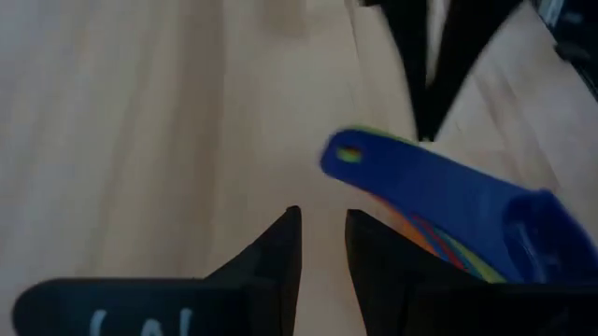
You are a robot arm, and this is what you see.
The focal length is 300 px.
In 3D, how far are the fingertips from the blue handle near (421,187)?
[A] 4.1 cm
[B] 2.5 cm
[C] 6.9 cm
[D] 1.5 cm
A
